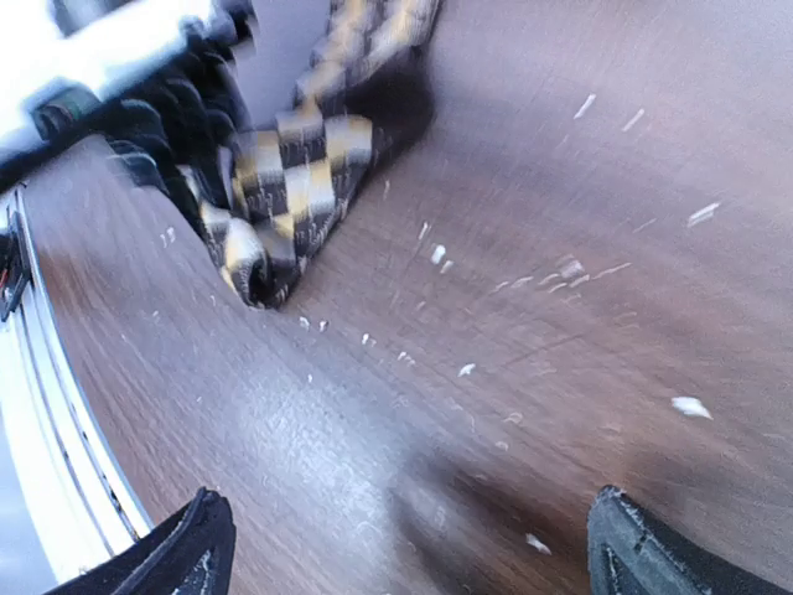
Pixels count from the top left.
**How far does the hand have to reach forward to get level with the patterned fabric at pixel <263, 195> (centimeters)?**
The patterned fabric at pixel <263, 195>: 13 cm.

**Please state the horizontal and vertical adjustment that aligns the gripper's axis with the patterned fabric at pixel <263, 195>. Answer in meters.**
Move 0.07 m to the left and 0.05 m up.

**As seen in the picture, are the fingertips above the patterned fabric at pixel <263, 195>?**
No.

